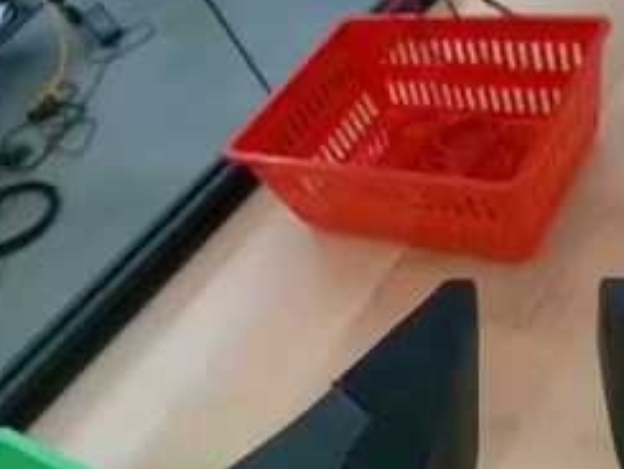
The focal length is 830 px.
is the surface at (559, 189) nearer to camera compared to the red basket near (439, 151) yes
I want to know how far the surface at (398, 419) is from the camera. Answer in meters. 0.068 m
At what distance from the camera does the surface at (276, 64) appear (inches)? 95.7 in
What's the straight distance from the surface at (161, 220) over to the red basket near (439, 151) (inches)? 5.7 in
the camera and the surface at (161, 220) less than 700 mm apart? yes
